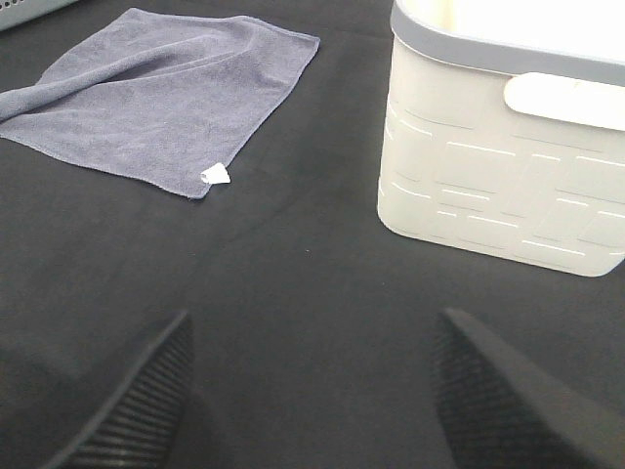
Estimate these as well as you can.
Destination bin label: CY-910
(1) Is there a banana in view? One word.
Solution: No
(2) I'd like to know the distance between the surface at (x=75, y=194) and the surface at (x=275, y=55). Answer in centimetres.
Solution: ~31.2cm
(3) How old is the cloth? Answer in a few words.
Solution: Can't tell from the photo.
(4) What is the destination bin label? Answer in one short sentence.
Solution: The destination bin label is CY-910.
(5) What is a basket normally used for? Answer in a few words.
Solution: Holding and storing items.
